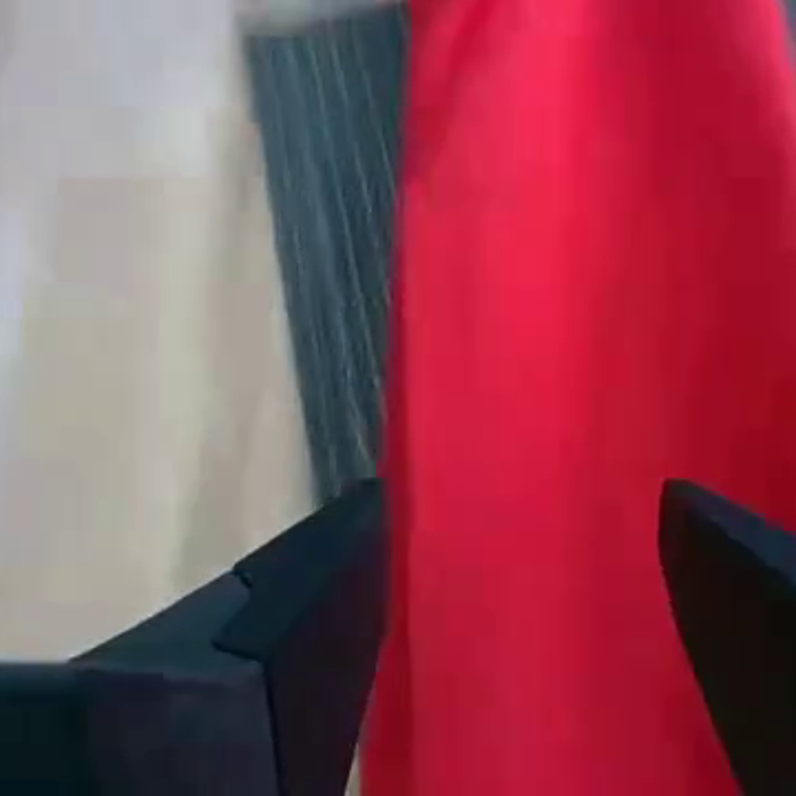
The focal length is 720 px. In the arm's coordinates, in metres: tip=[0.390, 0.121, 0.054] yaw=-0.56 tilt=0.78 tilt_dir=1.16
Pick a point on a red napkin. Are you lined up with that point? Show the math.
Red napkin: at (637, 339)
Spot straight below the gripper: (567, 584)
Error right in the picture ≈ 0.021 m
Error up in the picture ≈ 0.063 m
Picture right, in the arm's axes = (cos(yaw), sin(yaw)) = (cos(-0.56), sin(-0.56)) = (0.847, -0.531)
Picture up, in the arm's axes = (-sin(yaw), cos(yaw)) = (0.531, 0.847)
Move = error right × picture right + error up × picture up = 0.021 × (0.847, -0.531) + 0.063 × (0.531, 0.847) = (0.051, 0.042) m
Target = tip + move = (0.390, 0.121) + (0.051, 0.042) = (0.441, 0.163) m
Distance to move = √(0.051² + 0.042²) = 0.066 m
Lined up (within 0.02 m)? 0.066 ≥ 0.02, so no
